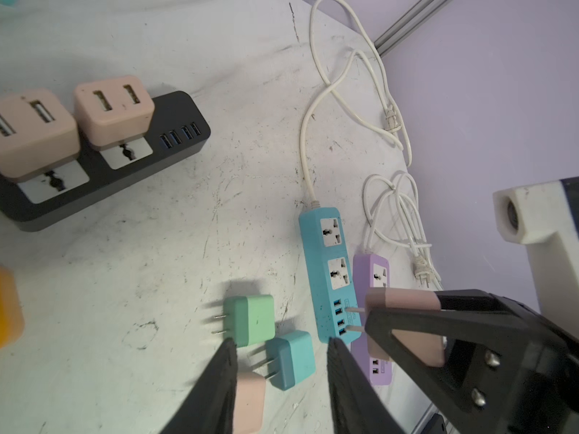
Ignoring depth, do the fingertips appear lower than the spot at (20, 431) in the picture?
No.
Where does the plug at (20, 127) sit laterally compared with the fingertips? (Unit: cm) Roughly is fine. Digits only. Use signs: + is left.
14
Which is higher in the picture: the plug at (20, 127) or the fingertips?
The plug at (20, 127).
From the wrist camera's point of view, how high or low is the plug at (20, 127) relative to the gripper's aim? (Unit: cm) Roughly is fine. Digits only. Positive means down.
-7
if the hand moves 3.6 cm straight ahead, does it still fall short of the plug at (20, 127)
Yes.
